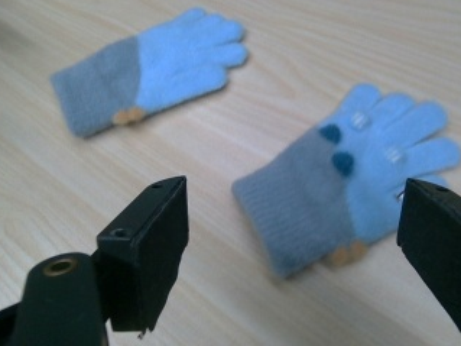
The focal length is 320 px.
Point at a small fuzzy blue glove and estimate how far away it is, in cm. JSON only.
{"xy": [164, 67], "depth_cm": 21.6}
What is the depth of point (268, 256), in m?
0.16
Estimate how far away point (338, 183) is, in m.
0.17
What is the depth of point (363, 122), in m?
0.18
